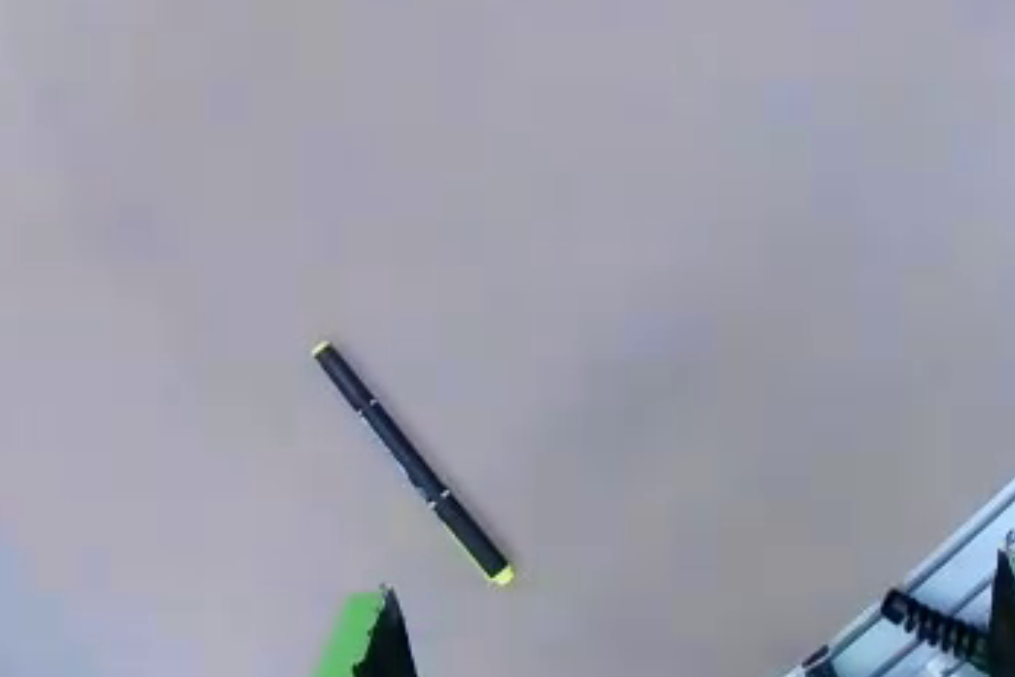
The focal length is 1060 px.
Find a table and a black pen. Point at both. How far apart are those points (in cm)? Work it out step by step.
Table: at (713, 205), depth: about 43.0 cm
Black pen: at (415, 468), depth: about 45.2 cm
Difference across the image: about 17.0 cm
Depth difference = 45.2 - 43.0 = 2.2 cm
Total distance = sqrt(difference across the image^2 + depth difference^2) = sqrt(17.0^2 + 2.2^2) = 17.1 cm
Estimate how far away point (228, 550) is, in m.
0.477
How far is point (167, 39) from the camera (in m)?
0.452
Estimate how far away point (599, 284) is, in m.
0.440
